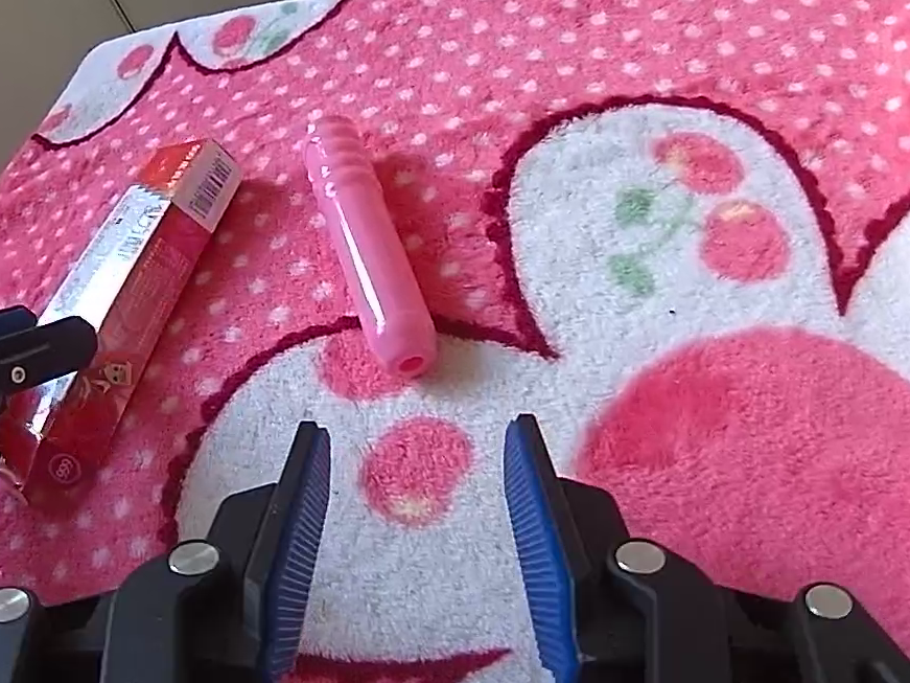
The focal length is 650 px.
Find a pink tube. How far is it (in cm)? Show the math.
Position in the image: (370, 263)
Edges: (339, 259), (399, 236)
Apparent size = sqrt((399 - 339)^2 + (259 - 236)^2) = 64 px
Physical size ≈ 2.1 cm
Depth = focal length * physical size / apparent size = 650 * 2.1 / 64 = 21.3 cm
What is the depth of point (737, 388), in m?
0.159
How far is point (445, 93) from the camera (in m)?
0.271
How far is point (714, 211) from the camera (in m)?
0.196
